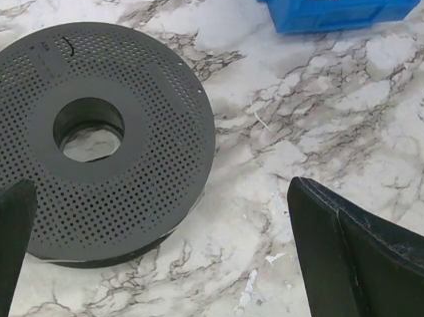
Input: How far is the black perforated spool located at x=86, y=140 laterally from where the fingertips are?
Output: Left: 8.3 centimeters
Input: Find the depth of the black perforated spool located at x=86, y=140.
Output: 40.2 centimeters
